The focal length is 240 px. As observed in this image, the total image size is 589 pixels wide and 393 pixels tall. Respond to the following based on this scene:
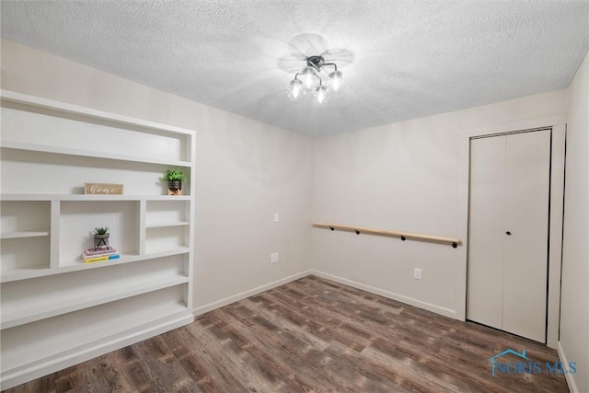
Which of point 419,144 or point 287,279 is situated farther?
point 287,279

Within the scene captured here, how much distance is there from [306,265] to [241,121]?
2.48 meters

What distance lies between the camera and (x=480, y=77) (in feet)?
6.46

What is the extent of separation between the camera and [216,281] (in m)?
2.85

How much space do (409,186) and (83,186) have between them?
336 centimetres

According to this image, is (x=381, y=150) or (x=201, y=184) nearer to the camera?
(x=201, y=184)

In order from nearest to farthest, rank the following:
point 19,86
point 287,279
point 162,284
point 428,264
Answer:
point 19,86 → point 162,284 → point 428,264 → point 287,279

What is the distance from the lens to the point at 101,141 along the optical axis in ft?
6.77

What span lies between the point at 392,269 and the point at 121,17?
3524mm

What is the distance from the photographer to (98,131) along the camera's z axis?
6.72 feet

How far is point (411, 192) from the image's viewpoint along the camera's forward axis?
305 centimetres

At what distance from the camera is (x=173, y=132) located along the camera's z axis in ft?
7.89

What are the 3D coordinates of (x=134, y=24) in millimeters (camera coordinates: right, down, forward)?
(-961, -1035, 1459)

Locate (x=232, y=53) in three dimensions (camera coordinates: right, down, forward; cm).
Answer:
(-44, -101, 172)

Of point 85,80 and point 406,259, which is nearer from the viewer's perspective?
point 85,80

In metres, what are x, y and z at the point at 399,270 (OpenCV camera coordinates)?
(1.36, 0.95, 3.13)

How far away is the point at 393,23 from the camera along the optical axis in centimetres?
138

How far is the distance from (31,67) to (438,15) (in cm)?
271

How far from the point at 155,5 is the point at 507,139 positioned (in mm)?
3135

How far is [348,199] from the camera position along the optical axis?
367cm

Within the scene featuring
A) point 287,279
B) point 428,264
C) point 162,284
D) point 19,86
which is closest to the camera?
point 19,86

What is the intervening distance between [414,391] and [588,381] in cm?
96

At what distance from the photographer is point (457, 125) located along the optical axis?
272 cm
